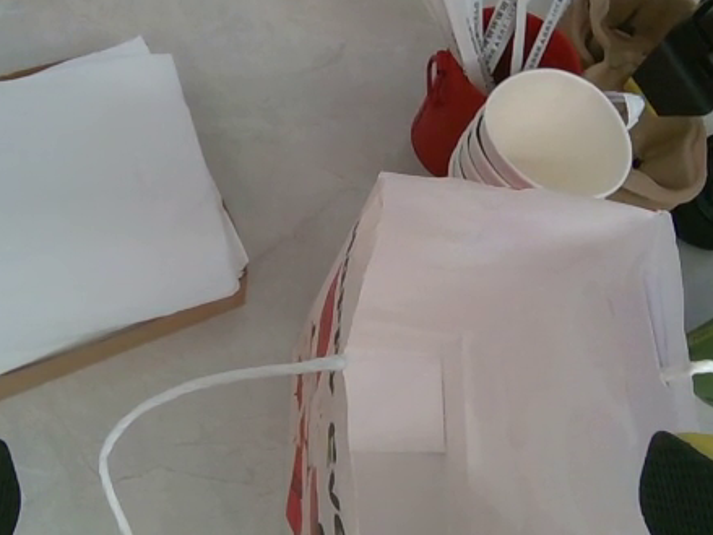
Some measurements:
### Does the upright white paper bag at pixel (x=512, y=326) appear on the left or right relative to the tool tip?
Right for the upright white paper bag at pixel (x=512, y=326).

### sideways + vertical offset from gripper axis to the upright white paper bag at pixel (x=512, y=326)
The in-plane displacement from the gripper axis to the upright white paper bag at pixel (x=512, y=326) amounts to 4.0 inches right and 5.1 inches down.

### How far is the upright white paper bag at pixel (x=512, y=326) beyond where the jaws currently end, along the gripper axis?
The upright white paper bag at pixel (x=512, y=326): 8.7 inches.

